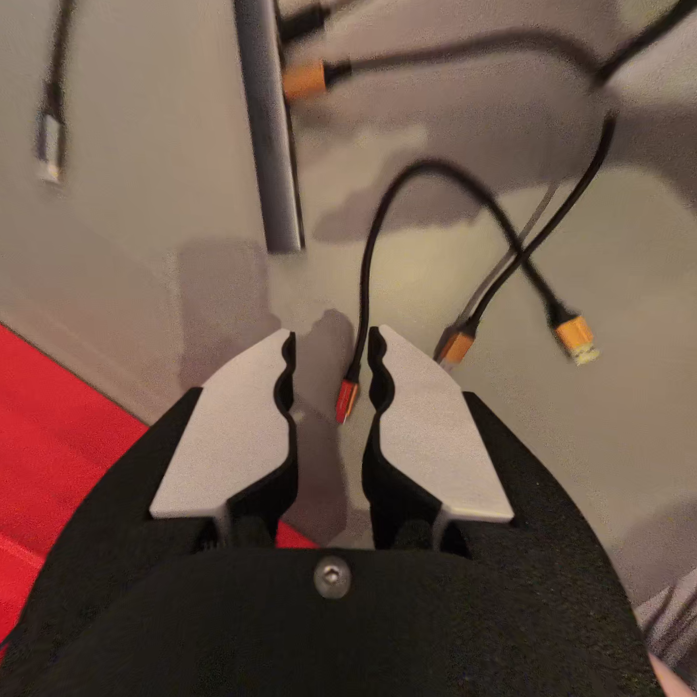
Measure the orange plug @ <304, 79> to the surface at <69, 208>, straight line.
(a) 0.07 metres
(b) 0.14 metres
=> b
What's the depth to the orange-red USB-C plug @ <347, 398>?
(a) 0.14 metres
(b) 0.07 metres
(c) 0.10 metres
(d) 0.20 metres
=> d
What distance is the black plug @ <306, 21> from the camera at?
(a) 0.74 metres
(b) 0.43 metres
(c) 0.26 metres
(d) 0.15 metres
=> d
What distance separates the orange plug @ <304, 79> from the camera?
(a) 0.15 metres
(b) 0.30 metres
(c) 0.58 metres
=> a
